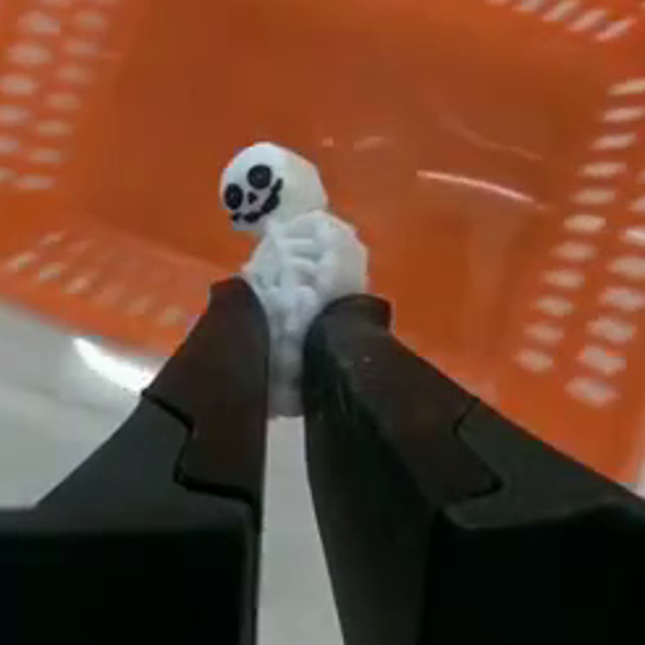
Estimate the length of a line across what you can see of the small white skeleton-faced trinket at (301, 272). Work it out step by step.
Real size ~ 1.5 cm
Opposite edges: (251, 285), (366, 257)
Size in the image = sqrt((366 - 251)**2 + (285 - 257)**2) = 118 px
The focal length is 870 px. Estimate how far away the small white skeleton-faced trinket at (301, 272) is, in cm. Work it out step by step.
Depth = focal length * real size / size in the image = 870 * 1.5 / 118 = 11.1 cm
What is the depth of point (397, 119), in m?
0.222
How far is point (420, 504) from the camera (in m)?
0.065
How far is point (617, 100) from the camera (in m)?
0.211
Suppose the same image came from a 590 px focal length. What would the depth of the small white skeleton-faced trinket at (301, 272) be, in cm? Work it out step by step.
Depth = focal length * real size / size in the image = 590 * 1.5 / 118 = 7.5 cm
